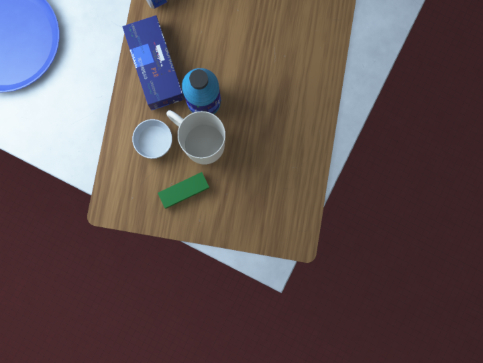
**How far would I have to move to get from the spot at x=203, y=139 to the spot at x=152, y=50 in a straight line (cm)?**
18.1

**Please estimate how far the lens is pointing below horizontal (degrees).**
83

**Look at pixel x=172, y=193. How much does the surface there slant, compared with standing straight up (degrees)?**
90

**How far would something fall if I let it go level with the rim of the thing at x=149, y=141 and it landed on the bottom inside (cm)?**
2.4

